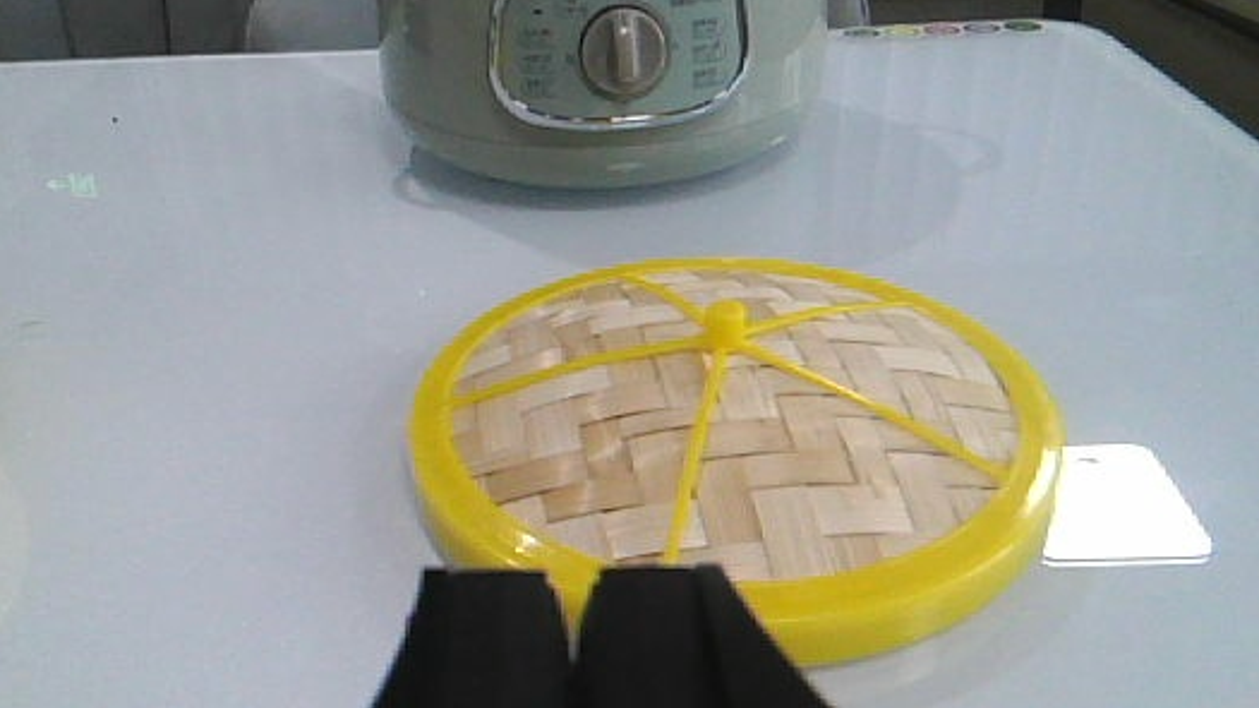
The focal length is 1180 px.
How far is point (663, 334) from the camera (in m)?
0.42
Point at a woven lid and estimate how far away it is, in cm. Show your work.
Pixel: (816, 430)
Edge pixels: (424, 387), (1049, 512)
Size in the image = √((1049 - 424)² + (512 - 387)²) = 637 px
True size ≈ 21.0 cm
Depth = focal length · true size / size in the image = 1180 · 21.0 / 637 = 38.9 cm
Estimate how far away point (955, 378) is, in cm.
40.6
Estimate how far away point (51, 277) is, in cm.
55.9
